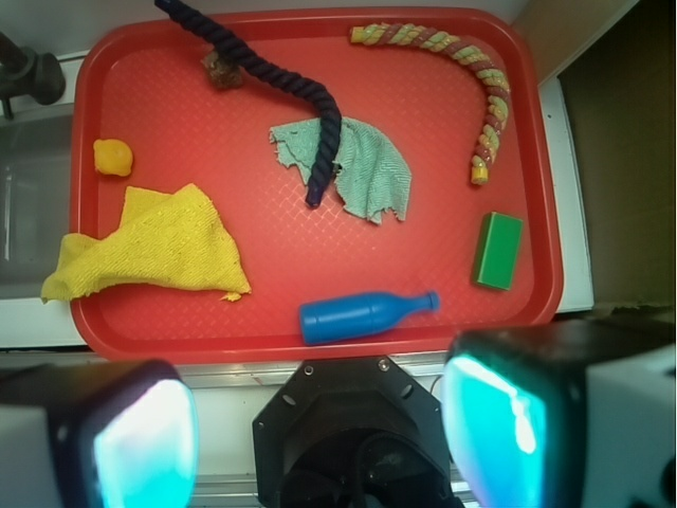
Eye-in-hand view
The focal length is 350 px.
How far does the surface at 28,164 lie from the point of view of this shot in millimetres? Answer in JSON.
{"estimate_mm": 325}
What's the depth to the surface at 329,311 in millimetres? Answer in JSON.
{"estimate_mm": 286}
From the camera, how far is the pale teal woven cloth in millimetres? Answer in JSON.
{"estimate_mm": 318}
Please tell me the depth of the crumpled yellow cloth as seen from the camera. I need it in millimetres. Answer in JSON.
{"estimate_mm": 287}
